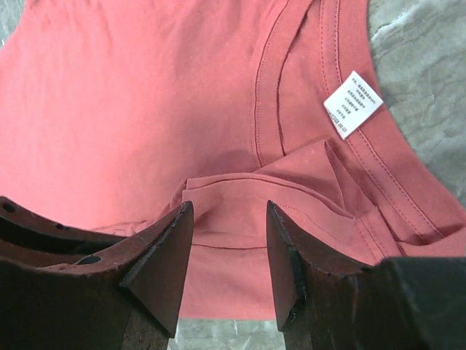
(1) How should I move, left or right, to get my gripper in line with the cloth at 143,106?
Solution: To reach the cloth at 143,106, the hand has to go left.
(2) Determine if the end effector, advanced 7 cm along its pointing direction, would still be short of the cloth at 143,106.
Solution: yes
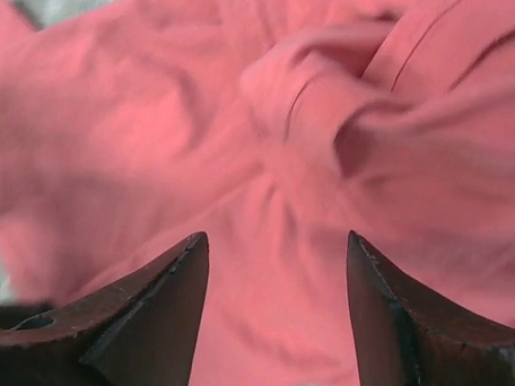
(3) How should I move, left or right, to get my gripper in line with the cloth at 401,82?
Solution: To reach the cloth at 401,82, the hand has to go right.
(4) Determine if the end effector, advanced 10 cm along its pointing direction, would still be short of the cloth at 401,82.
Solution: no
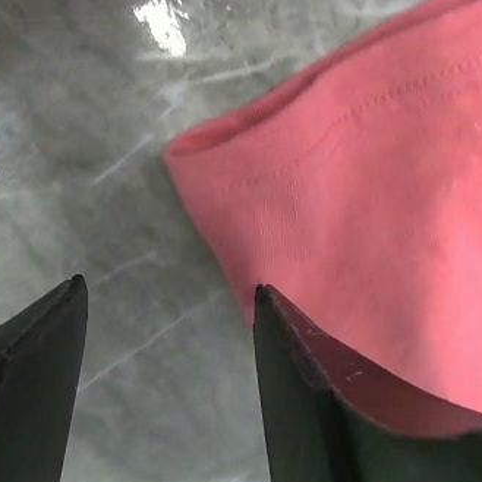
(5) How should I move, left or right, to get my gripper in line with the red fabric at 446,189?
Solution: To reach the red fabric at 446,189, the hand has to go right.
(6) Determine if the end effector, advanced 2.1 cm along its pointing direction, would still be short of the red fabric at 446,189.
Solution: yes
